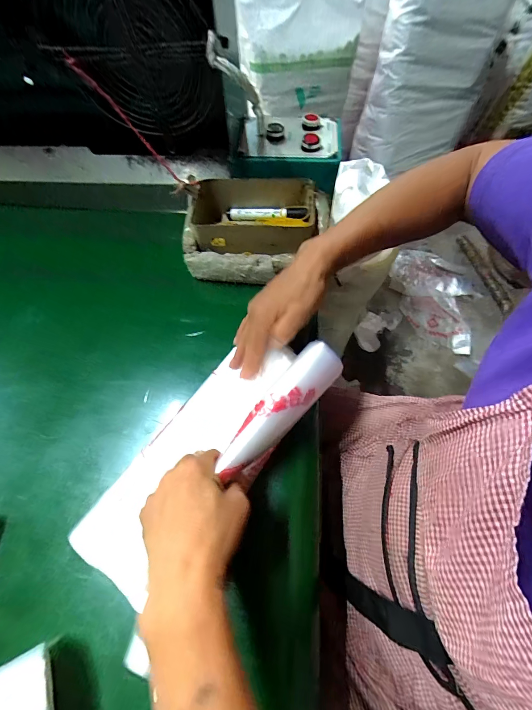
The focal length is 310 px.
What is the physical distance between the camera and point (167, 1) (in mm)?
306

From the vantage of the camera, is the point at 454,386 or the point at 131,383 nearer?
the point at 131,383

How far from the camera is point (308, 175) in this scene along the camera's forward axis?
1.560 feet

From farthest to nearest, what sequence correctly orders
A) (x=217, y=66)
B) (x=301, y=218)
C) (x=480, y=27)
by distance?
(x=480, y=27), (x=301, y=218), (x=217, y=66)

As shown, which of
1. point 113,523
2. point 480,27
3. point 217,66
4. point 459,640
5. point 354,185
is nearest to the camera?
point 459,640

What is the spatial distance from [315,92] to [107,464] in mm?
1155

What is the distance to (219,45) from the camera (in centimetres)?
33.1

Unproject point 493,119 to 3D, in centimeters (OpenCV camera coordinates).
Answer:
(99.8, -102.9, 135.1)

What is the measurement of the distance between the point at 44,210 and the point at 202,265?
350 mm

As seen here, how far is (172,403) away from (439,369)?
1.039m

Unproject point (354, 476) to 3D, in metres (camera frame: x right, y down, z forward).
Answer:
(0.129, 0.177, 0.448)

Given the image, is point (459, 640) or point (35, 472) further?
point (35, 472)

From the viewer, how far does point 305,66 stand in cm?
85.2

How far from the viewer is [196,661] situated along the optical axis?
0.164 m

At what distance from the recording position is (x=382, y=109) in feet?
3.640

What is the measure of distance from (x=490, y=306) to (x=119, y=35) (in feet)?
4.473

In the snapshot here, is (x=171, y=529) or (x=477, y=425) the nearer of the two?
(x=171, y=529)

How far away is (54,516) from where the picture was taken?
32.8cm

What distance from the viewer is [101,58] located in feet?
1.179

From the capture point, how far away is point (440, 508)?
24.1 centimetres

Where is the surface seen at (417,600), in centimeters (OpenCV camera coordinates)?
(14.2, 22.9, 28.7)

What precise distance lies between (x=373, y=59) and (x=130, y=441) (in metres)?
1.627

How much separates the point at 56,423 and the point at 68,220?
389mm
